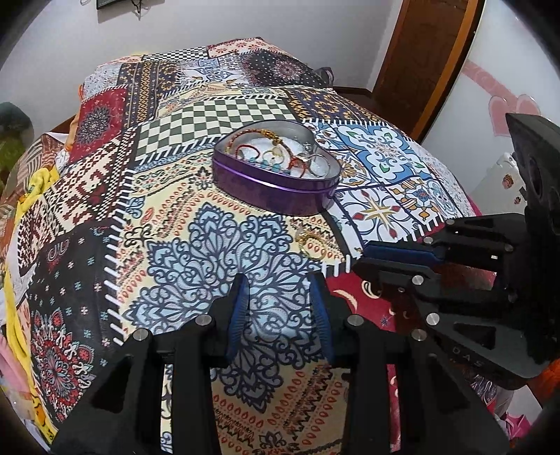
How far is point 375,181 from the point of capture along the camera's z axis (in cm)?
20.9

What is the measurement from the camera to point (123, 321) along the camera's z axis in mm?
103

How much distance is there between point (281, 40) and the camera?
112.2 cm

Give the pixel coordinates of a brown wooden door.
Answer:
(424, 56)

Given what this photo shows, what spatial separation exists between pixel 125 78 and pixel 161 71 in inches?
4.30

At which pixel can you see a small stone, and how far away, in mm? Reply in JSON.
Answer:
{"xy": [311, 244], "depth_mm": 150}

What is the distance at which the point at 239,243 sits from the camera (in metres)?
0.143

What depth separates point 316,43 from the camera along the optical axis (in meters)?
1.218

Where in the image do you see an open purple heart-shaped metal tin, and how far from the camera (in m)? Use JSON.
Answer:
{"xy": [276, 174], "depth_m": 0.140}

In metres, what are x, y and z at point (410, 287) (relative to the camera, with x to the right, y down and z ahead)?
(0.073, 0.035, 0.101)

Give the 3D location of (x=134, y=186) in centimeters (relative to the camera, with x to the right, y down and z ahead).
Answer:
(-14.3, -3.9, 17.3)

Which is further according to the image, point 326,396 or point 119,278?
point 119,278

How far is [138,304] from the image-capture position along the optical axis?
0.371ft

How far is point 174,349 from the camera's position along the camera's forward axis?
2.39 inches

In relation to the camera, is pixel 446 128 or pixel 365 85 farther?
pixel 365 85

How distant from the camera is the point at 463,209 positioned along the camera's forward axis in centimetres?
22.9

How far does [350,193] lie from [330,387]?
6.21 inches

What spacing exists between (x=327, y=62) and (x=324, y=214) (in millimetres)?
1903

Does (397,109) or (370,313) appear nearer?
(370,313)

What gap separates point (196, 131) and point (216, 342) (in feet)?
0.724
